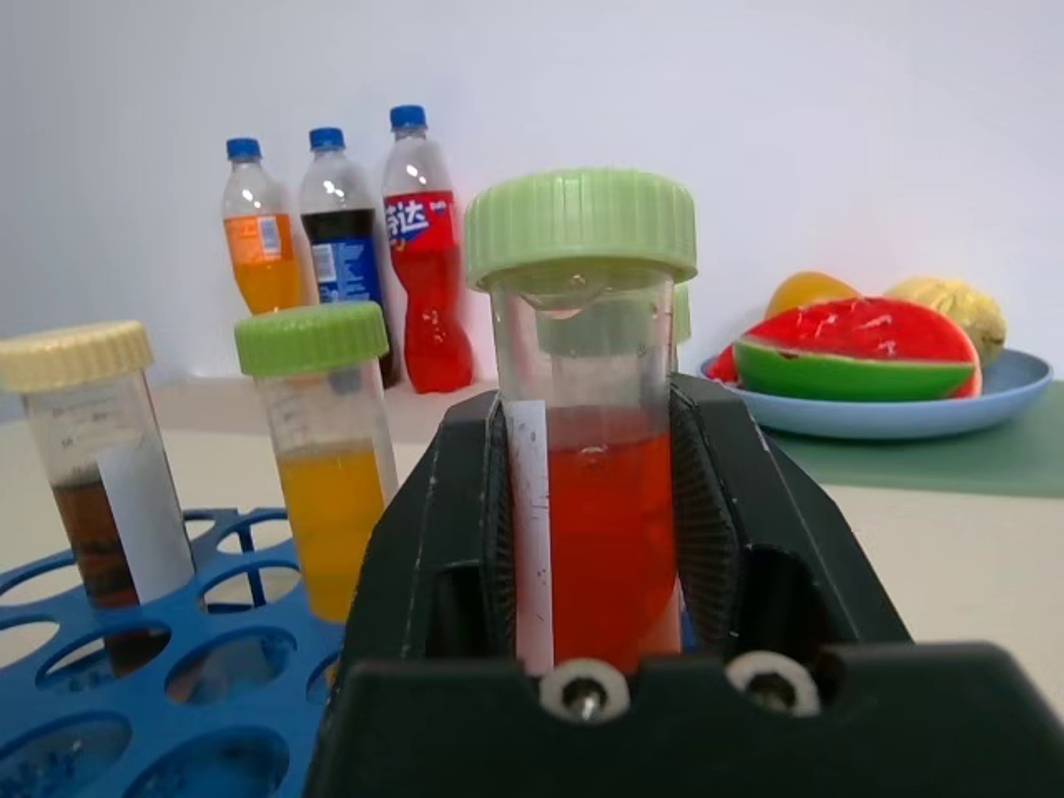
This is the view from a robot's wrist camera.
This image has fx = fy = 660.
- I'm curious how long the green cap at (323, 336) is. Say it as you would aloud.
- Three centimetres
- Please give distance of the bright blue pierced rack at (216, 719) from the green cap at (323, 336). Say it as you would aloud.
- Eight centimetres
